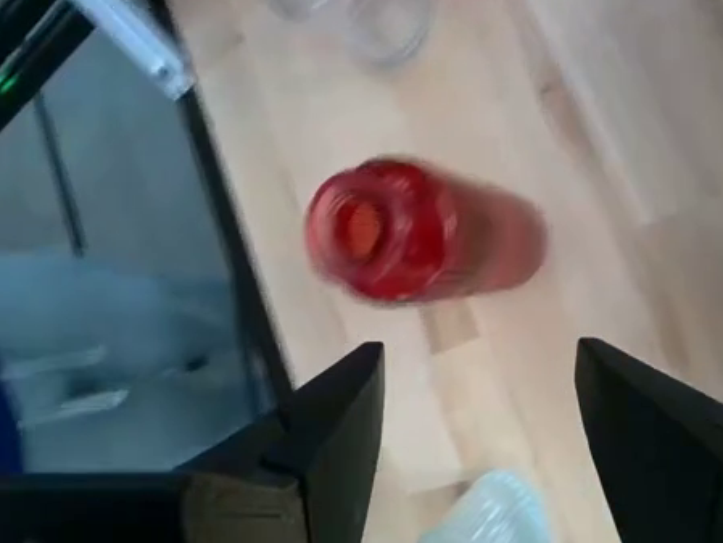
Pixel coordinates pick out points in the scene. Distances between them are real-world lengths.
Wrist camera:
1. Determine the distance from pixel (306, 456) to pixel (408, 190).
10.7 cm.
2. Measure pixel (332, 406) to pixel (371, 128), straight line.
26.0 cm.
3. Please estimate how far pixel (546, 318) lies from pixel (430, 205).
12.8 cm.
4. Pixel (332, 406) is how far from the camera?
7.5 cm.
